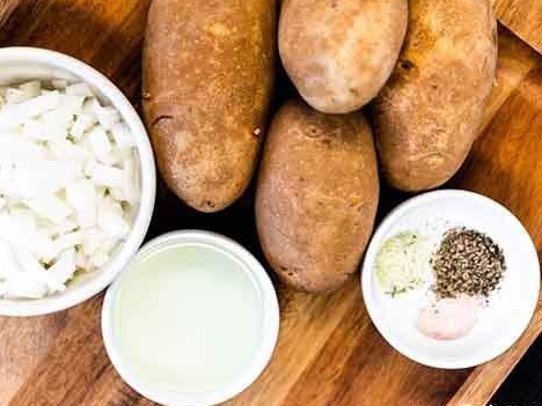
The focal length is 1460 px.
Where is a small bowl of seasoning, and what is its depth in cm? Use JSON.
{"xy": [449, 278], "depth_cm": 72.5}
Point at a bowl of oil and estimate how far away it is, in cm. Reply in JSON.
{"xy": [190, 320], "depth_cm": 72.3}
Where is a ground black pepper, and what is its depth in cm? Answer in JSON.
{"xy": [467, 264], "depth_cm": 72.5}
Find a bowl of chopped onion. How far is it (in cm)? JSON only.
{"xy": [20, 182], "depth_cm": 67.2}
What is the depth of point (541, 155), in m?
0.73
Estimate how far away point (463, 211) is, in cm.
72.9
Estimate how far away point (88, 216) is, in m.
0.68
